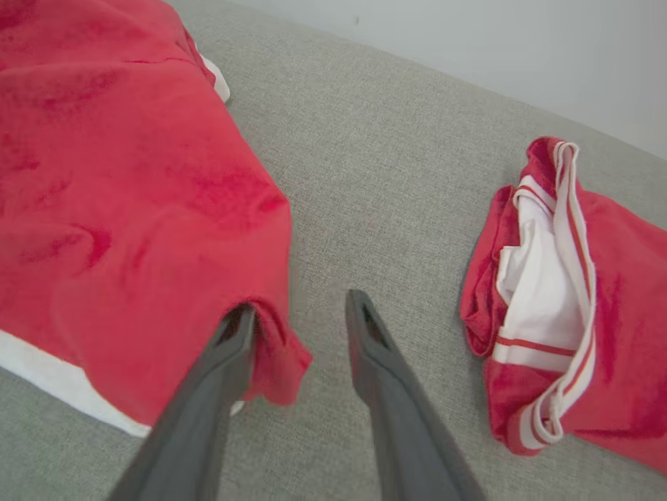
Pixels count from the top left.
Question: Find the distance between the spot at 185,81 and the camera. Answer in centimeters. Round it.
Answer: 18 cm

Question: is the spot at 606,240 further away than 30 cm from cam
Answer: no

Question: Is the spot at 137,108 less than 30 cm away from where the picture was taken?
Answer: yes

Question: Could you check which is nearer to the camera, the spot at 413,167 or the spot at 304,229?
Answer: the spot at 304,229

